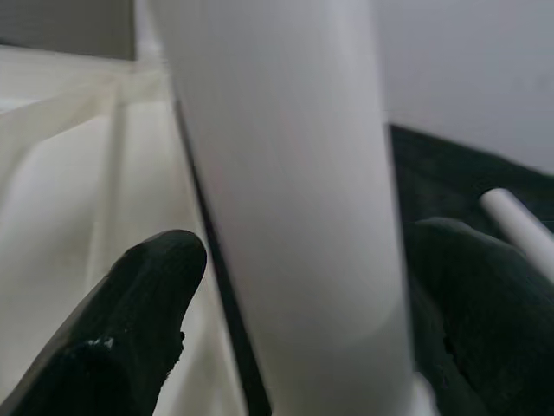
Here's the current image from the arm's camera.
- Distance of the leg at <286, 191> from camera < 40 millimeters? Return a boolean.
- False
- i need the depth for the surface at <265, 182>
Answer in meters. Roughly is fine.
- 0.07 meters or so.
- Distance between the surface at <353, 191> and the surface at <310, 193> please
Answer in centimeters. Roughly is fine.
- approx 1 centimeter
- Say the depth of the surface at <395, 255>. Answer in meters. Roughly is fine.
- Looks like 0.08 meters.
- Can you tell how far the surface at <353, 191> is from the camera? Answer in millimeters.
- Around 73 millimeters.
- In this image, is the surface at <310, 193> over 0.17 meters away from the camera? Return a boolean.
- False
